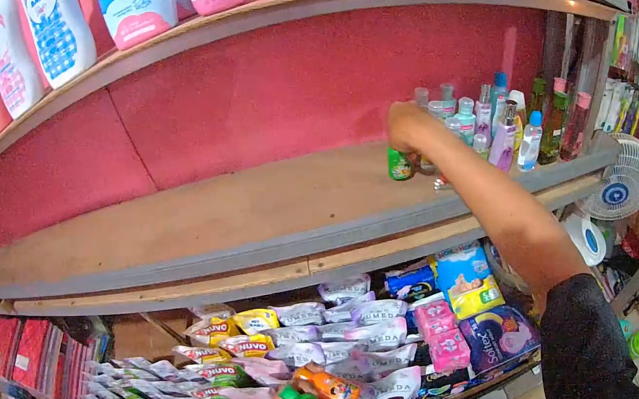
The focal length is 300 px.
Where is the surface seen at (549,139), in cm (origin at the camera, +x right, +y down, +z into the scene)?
(47.3, -12.1, 48.0)

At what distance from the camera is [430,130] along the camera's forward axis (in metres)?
0.346

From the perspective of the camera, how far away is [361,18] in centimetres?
51.3

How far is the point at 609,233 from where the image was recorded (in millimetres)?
944

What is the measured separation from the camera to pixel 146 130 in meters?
0.560

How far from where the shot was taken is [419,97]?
52.2cm

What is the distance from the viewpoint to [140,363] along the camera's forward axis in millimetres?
640

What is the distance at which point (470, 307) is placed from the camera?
0.607m

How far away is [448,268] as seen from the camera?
0.667m

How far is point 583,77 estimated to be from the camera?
448 mm

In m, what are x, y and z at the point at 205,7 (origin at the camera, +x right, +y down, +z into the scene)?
(-0.125, -0.199, 0.253)
